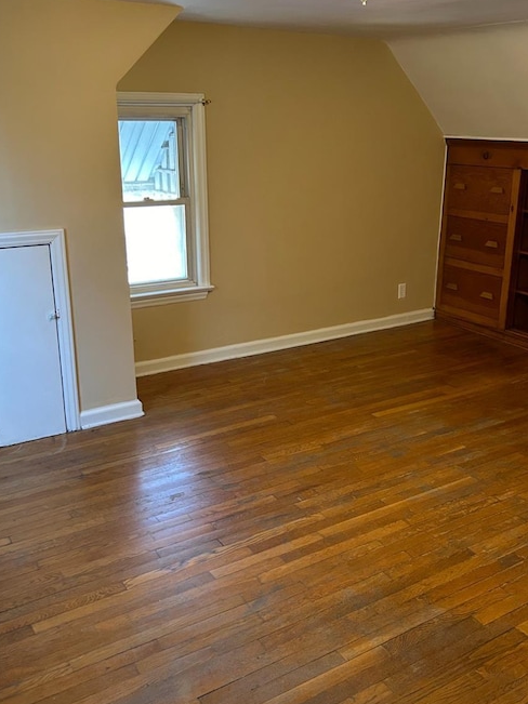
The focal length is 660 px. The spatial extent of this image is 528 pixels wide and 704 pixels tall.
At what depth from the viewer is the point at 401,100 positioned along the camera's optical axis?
5.36m

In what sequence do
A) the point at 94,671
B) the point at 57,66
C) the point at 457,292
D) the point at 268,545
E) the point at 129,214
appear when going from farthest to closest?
the point at 457,292 > the point at 129,214 > the point at 57,66 > the point at 268,545 > the point at 94,671

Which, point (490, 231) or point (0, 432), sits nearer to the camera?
point (0, 432)

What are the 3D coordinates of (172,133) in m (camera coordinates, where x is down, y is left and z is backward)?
(-1.54, 0.64, -4.62)

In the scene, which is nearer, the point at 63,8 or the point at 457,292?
the point at 63,8

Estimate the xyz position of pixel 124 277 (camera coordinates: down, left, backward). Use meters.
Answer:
(-0.45, 0.83, -3.97)

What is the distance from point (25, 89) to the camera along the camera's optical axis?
11.2ft

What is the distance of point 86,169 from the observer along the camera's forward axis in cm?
368

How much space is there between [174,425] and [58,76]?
207cm

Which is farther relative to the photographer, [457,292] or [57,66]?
[457,292]

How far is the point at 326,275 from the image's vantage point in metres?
5.46

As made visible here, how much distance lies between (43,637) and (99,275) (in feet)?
6.75

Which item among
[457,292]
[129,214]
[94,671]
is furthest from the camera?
[457,292]

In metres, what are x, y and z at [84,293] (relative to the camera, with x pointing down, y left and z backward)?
(-0.34, 1.04, -3.87)

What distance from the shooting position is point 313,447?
12.4 feet

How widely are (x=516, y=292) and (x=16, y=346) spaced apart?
389 cm

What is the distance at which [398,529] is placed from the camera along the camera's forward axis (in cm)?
302

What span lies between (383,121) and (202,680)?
444 cm

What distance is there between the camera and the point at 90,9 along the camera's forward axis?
3.43 meters

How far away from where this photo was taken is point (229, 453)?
3.74m

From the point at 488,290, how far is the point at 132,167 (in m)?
3.11

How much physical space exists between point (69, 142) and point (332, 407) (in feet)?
7.32

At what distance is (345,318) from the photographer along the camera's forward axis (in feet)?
18.7
